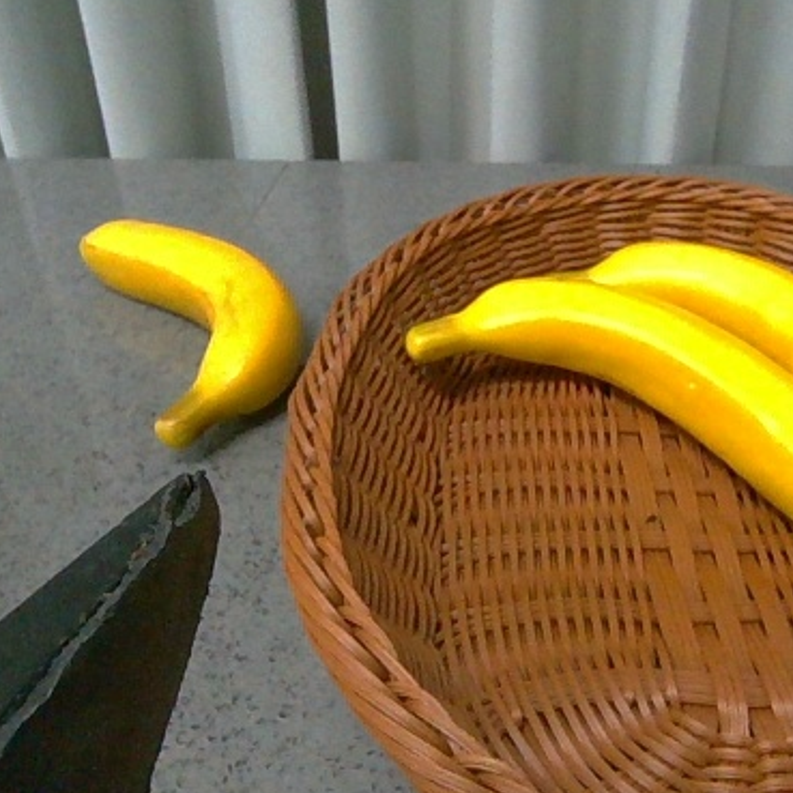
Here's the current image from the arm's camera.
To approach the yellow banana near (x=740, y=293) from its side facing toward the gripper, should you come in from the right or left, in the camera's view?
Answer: left
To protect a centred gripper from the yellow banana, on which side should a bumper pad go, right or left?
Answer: right
